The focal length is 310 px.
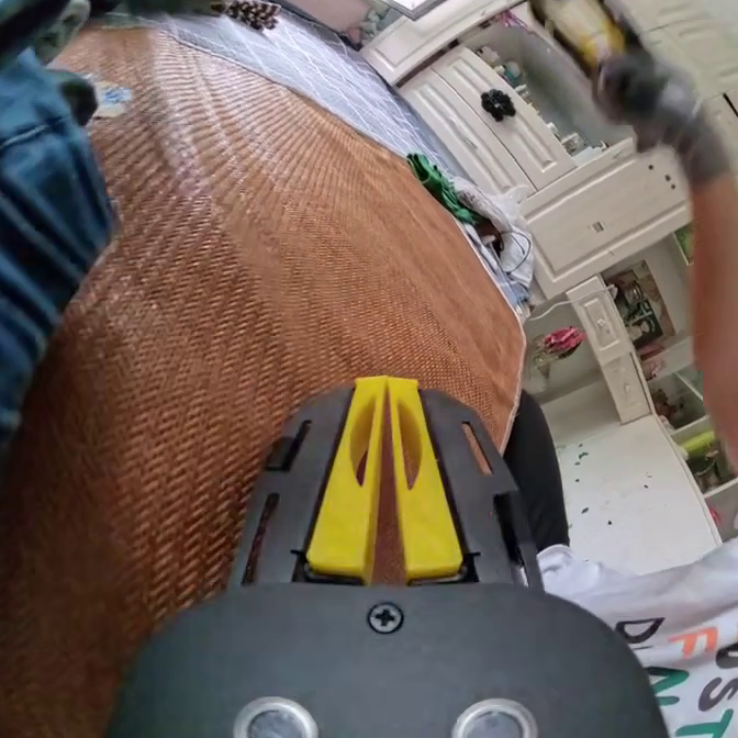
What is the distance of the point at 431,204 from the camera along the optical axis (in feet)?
3.589

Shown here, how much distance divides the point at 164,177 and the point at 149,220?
68 millimetres

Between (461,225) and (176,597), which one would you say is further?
(461,225)

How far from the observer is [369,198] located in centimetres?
60.6

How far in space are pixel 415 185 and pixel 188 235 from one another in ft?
3.561

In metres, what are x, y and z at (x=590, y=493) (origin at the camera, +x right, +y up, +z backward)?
(1.608, -0.912, -1.782)

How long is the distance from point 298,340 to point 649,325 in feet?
12.937

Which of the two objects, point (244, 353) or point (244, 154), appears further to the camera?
point (244, 154)

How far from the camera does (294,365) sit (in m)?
0.247

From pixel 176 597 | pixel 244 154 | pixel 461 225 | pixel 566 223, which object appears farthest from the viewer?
pixel 566 223

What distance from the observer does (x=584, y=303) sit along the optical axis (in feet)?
6.620

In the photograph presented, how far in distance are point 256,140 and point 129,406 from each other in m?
0.438

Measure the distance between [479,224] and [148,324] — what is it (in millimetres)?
1867

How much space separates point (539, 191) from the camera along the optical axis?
1.996 meters

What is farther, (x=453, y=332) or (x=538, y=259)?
(x=538, y=259)

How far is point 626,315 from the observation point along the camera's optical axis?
2.618 metres

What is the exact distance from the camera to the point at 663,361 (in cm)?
234.3

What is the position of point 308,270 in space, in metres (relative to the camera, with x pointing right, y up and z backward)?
(-0.066, 0.105, -0.320)

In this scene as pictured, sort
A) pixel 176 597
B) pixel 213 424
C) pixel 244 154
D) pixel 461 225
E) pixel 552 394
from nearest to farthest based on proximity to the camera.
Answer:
1. pixel 176 597
2. pixel 213 424
3. pixel 244 154
4. pixel 461 225
5. pixel 552 394

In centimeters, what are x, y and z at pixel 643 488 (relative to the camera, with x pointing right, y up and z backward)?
(183.3, -79.9, -146.3)

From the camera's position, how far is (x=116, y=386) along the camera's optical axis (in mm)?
139

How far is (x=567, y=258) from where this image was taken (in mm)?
2058

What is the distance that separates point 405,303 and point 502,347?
51.8 centimetres
